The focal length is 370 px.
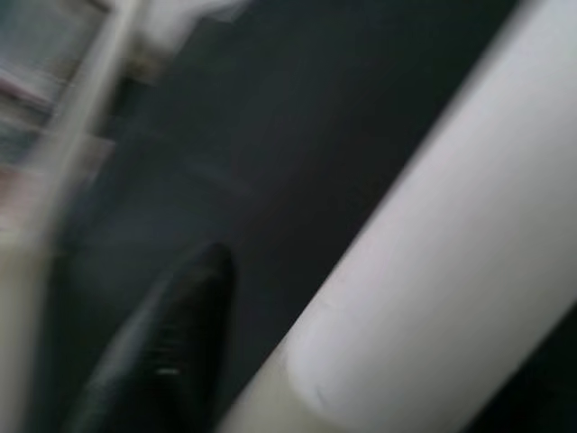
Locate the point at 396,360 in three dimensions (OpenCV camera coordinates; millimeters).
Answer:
(19, 27, 66)

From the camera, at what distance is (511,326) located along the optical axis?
6.4 cm

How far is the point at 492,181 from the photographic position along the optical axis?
0.062 meters

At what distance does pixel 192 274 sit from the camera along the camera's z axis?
76 millimetres

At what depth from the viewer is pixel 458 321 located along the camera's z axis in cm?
6.4

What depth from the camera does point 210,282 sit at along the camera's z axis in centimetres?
7.7

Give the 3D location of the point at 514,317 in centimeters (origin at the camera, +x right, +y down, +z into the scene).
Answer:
(3.9, 1.9, 6.4)

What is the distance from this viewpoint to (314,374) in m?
0.068

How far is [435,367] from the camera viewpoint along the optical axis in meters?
0.065

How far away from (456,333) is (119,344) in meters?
0.059

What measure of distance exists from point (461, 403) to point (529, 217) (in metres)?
0.036

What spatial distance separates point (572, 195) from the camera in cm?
7.0

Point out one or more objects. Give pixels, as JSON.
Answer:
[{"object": "leg", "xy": [432, 244]}]
